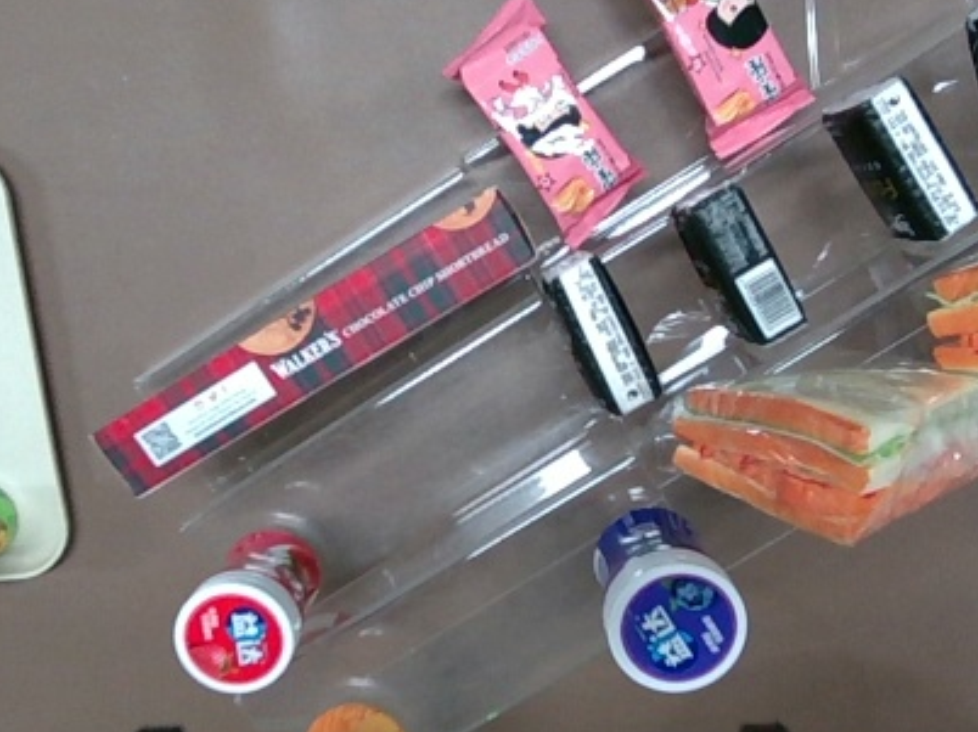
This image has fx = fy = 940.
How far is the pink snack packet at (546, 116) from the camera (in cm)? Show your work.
Physical span: about 11.2 cm
Edge pixels: (485, 31), (612, 207)
Span in the image = sqrt((612 - 485)^2 + (207 - 31)^2) = 217 px
Distance from the camera = focal length * physical span / span in the image = 940 * 11.2 / 217 = 48.5 cm
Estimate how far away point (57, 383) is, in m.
0.57
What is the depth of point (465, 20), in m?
0.54
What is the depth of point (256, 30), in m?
0.54
